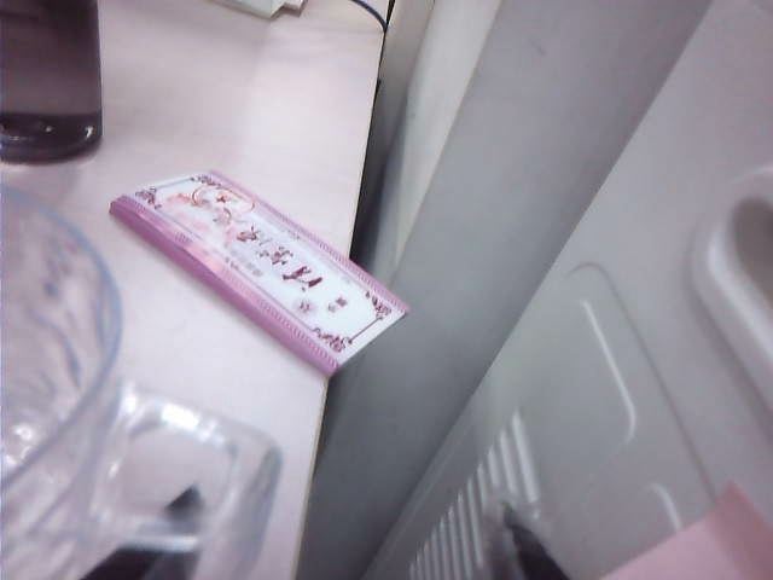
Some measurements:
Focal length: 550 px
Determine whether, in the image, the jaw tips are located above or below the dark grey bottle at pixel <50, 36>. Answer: Below.
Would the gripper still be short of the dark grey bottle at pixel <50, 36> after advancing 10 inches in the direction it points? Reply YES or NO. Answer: NO.
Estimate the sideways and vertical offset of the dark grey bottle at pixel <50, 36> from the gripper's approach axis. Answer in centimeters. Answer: 14.3 centimeters left, 6.1 centimeters up.
